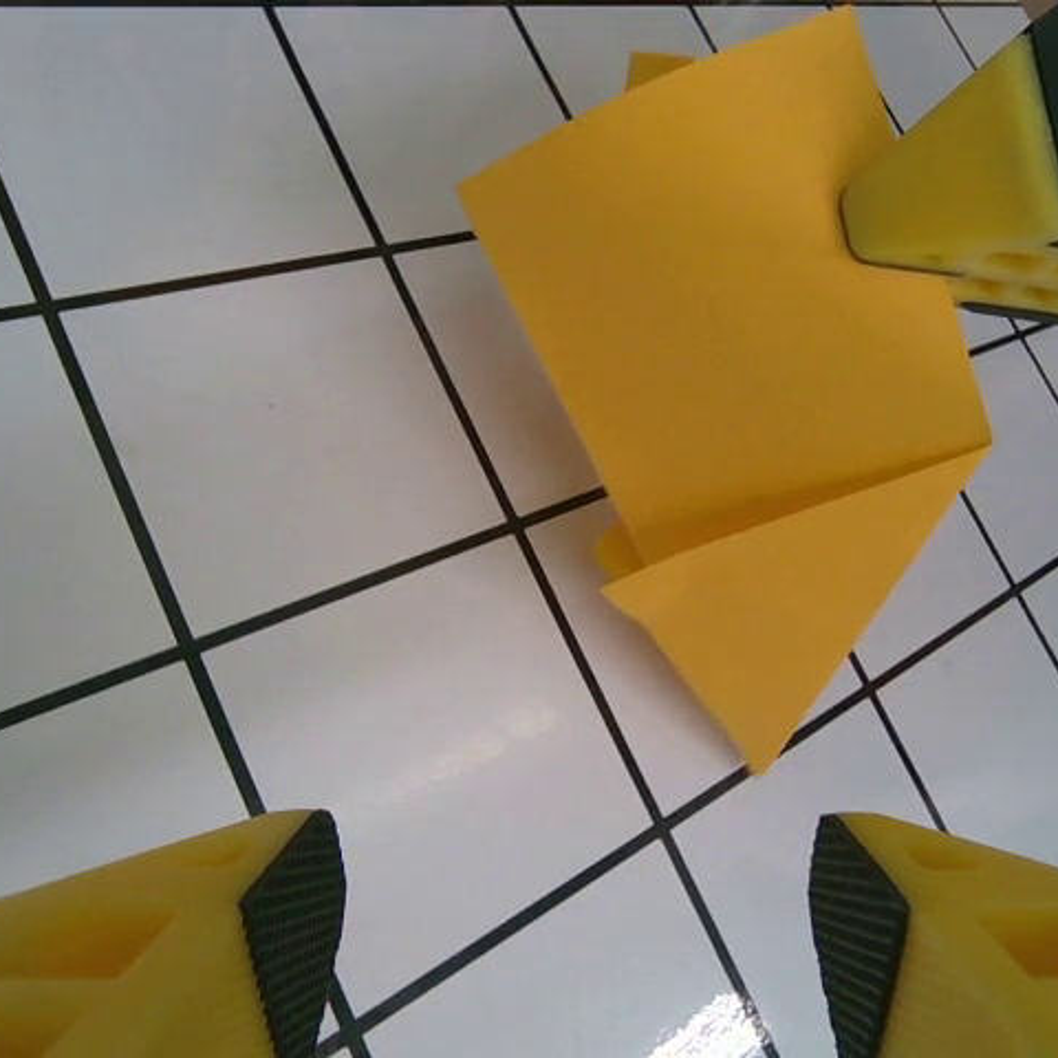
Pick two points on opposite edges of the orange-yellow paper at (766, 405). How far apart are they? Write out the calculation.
Physical size ≈ 13.1 cm
Opposite edges: (649, 83), (853, 642)
Size in pixels = √((853 − 649)² + (642 − 83)²) = 595 px
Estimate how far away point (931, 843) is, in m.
0.081
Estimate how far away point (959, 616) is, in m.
0.341
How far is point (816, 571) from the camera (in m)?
0.196
